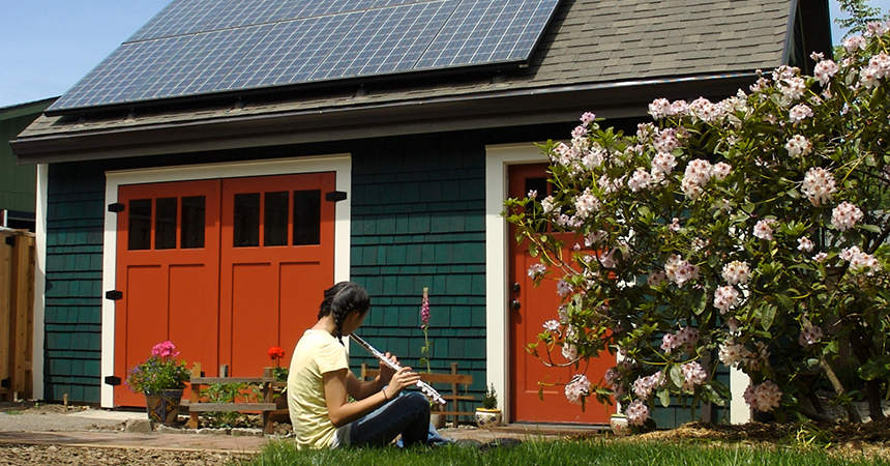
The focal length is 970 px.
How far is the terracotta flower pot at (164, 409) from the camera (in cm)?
750.0
